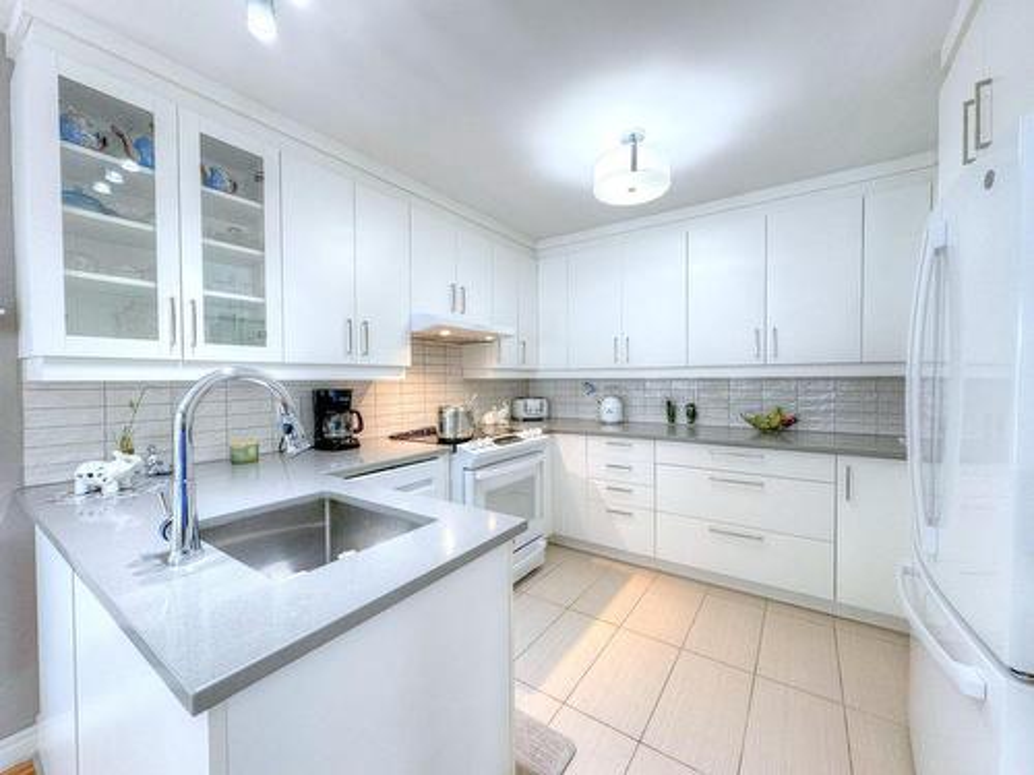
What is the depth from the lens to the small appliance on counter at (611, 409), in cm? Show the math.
Opposite edges: (611, 395), (611, 424)
Real span across the line of sight ≈ 22.3 cm
Apparent span = 424 - 395 = 29 px
Focal length ≈ 420 px
Depth = focal length · real span / apparent span = 420 · 22.3 / 29 = 323.0 cm
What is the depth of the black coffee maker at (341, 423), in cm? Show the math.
Opposite edges: (339, 388), (339, 450)
Real span across the line of sight ≈ 32.0 cm
Apparent span = 450 - 388 = 62 px
Depth = focal length · real span / apparent span = 420 · 32.0 / 62 = 216.8 cm
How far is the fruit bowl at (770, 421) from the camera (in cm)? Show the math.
Opposite edges: (749, 426), (797, 415)
Real span across the line of sight ≈ 30.1 cm
Apparent span = √((797 - 749)² + (426 - 415)²) = 49 px
Depth = focal length · real span / apparent span = 420 · 30.1 / 49 = 258.0 cm
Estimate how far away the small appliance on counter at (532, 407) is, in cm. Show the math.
Opposite edges: (511, 409), (549, 409)
Real span across the line of sight ≈ 32.2 cm
Apparent span = 549 - 511 = 38 px
Depth = focal length · real span / apparent span = 420 · 32.2 / 38 = 355.9 cm
